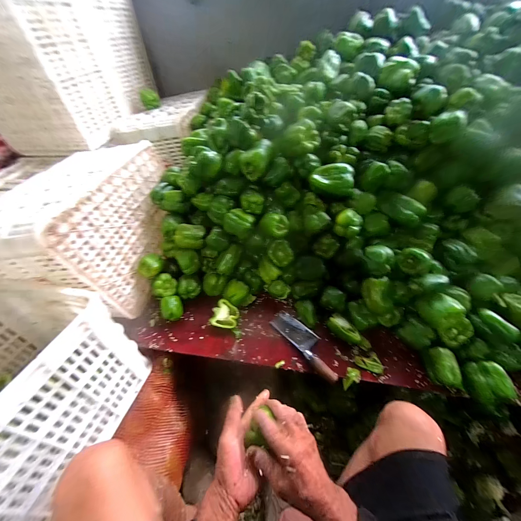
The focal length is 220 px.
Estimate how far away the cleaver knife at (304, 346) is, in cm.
58.3
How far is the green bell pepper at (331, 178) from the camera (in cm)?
61.5
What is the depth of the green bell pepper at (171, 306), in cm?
63.7
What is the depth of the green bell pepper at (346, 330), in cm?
58.7
